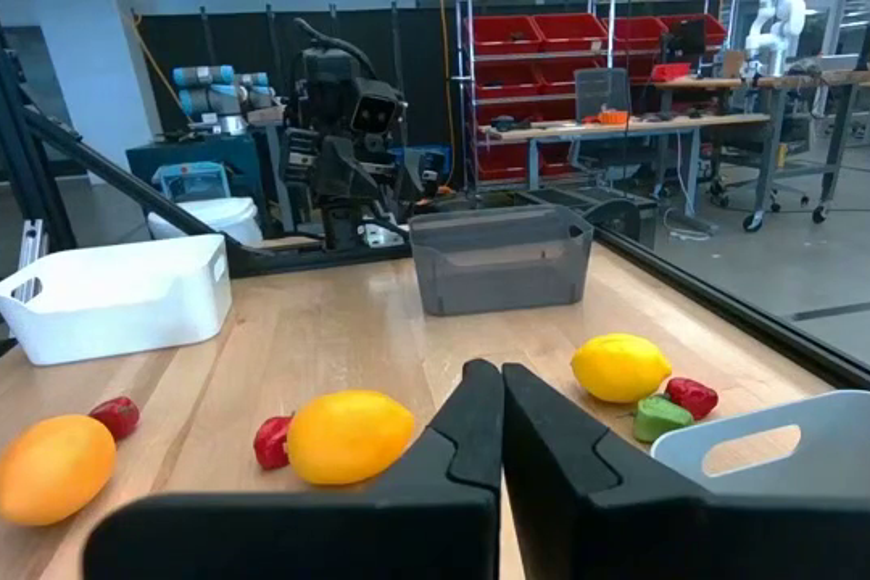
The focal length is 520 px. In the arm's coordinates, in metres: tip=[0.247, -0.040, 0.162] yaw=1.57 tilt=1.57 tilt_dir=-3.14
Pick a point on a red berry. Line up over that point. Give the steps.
Red berry: pixel (271, 435)
Going straight down, the gripper lands: below the image
Gap right in the image ~ -0.150 m
Gap up in the image ~ 0.199 m
Image right, in the arm's axes = (cos(yaw), sin(yaw)) = (cos(1.57), sin(1.57)) = (0.001, 1.000)
Image up, in the arm's axes = (-sin(yaw), cos(yaw)) = (-1.000, 0.001)
Move = gap right * image right + gap up * image up = -0.150 * (0.001, 1.000) + 0.199 * (-1.000, 0.001) = (-0.199, -0.150) m
New position = tip + move = (0.247, -0.040) + (-0.199, -0.150) = (0.048, -0.190) m
Distance to move = sqrt((-0.199)**2 + (-0.150)**2) = 0.249 m
Lined up already (within 0.02 m)? 0.249 >= 0.02, so no
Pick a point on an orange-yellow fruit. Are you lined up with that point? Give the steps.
Orange-yellow fruit: pixel (50, 472)
Going straight down, the gripper lands: below the image
Gap right in the image ~ -0.258 m
Gap up in the image ~ 0.147 m
Image right, in the arm's axes = (cos(yaw), sin(yaw)) = (cos(1.57), sin(1.57)) = (0.001, 1.000)
Image up, in the arm's axes = (-sin(yaw), cos(yaw)) = (-1.000, 0.001)
Move = gap right * image right + gap up * image up = -0.258 * (0.001, 1.000) + 0.147 * (-1.000, 0.001) = (-0.147, -0.258) m
New position = tip + move = (0.247, -0.040) + (-0.147, -0.258) = (0.100, -0.298) m
Distance to move = sqrt((-0.147)**2 + (-0.258)**2) = 0.297 m
Lined up (within 0.02 m)? 0.297 >= 0.02, so no
